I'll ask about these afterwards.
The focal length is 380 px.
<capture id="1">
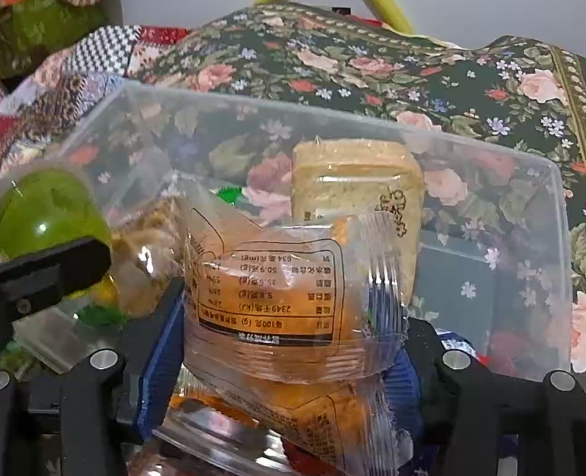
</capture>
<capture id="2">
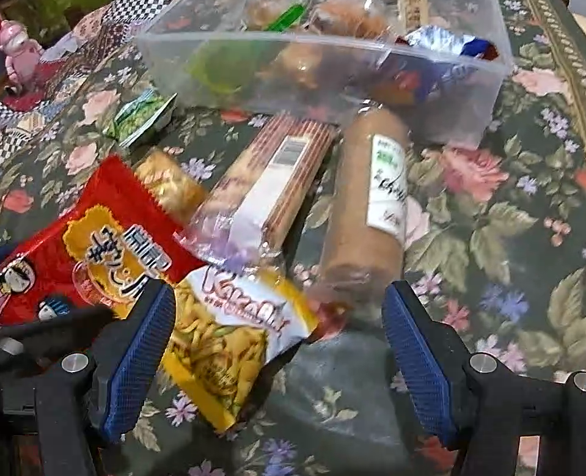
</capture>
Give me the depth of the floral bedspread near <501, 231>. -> about 186 mm
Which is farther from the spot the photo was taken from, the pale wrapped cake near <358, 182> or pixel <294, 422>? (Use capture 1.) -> the pale wrapped cake near <358, 182>
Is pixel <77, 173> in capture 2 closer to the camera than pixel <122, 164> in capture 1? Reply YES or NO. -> NO
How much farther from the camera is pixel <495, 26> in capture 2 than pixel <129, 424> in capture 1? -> 132 mm
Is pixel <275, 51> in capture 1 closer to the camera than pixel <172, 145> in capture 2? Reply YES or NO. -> NO
